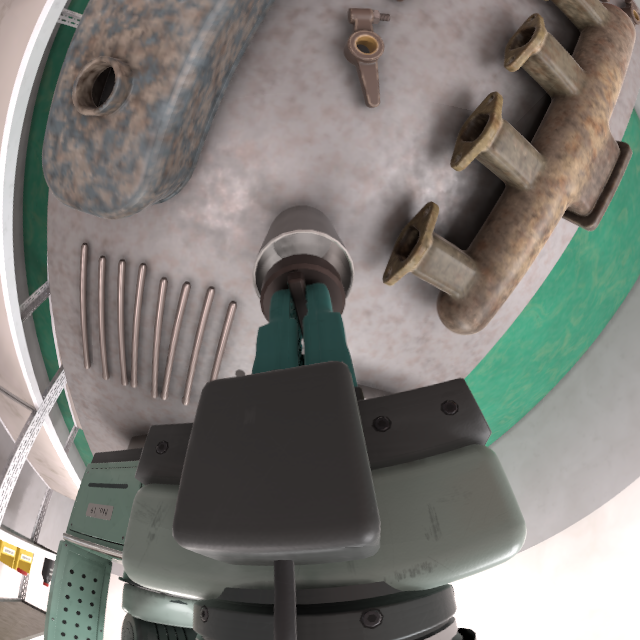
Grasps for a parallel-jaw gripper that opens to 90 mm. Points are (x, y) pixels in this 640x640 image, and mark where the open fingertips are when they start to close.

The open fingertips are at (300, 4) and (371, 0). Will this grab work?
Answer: No

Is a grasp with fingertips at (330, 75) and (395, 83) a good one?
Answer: Yes

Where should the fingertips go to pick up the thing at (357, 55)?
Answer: [[333, 69], [387, 74]]

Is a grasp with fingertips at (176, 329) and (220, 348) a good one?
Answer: No

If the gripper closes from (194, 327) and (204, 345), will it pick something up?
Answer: No

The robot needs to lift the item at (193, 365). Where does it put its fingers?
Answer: [[184, 350], [207, 358]]

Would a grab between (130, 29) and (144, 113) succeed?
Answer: No

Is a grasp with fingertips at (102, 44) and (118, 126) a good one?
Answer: Yes

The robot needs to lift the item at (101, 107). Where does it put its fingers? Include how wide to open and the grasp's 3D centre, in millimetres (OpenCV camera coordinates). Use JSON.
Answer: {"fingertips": [[92, 130], [121, 44]], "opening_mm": 61, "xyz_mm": [-136, -147, 104]}

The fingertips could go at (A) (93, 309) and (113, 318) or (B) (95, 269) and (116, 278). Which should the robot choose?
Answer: A

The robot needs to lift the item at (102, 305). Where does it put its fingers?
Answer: [[94, 322], [113, 330]]

